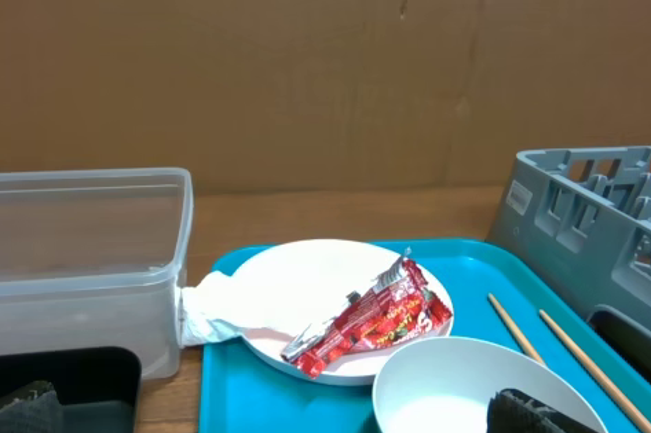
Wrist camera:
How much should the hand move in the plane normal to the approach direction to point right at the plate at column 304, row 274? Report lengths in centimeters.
2.5 centimeters to the right, then 13.8 centimeters down.
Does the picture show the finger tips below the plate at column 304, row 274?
Yes.
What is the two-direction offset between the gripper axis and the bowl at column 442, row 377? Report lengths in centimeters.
10.6 centimeters to the right, then 12.9 centimeters down.
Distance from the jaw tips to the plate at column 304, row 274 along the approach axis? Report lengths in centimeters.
30.3 centimeters.
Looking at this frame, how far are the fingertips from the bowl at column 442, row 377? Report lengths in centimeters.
22.6 centimeters.
